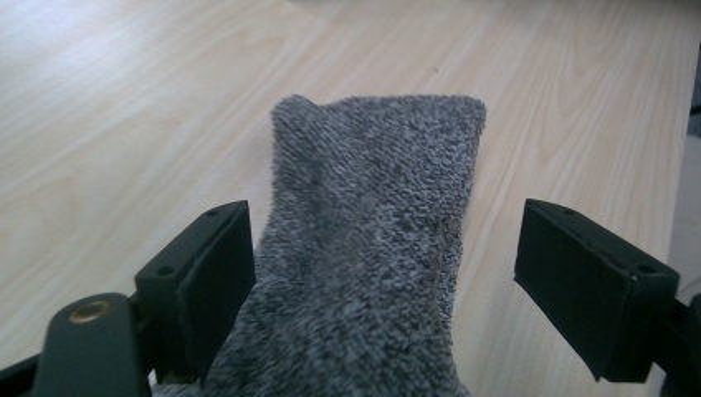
**Question:** Does the surface at (419,286) lie farther from the camera than the surface at (614,93)? Return a boolean.
**Answer:** false

**Question:** What distance is the surface at (470,57) from the camera at? Give it in inches. Digits only.
**Answer:** 8.9

**Question:** Report the depth value at the surface at (650,235). Give it in inches. Digits only.
**Answer:** 7.1

**Question:** What distance is there between the surface at (58,156) and the surface at (389,71)? Give it in inches. Digits only.
**Answer:** 6.8

**Question:** Can you tell how far the surface at (58,156) is from the camera? Give it in inches. Digits only.
**Answer:** 6.4

**Question:** Between the surface at (470,57) and the surface at (614,93), how far is it? Give it in inches. Digits only.
**Answer:** 3.7

**Question:** i need the depth for the surface at (389,71)
Give it in inches. Digits only.
**Answer:** 8.3

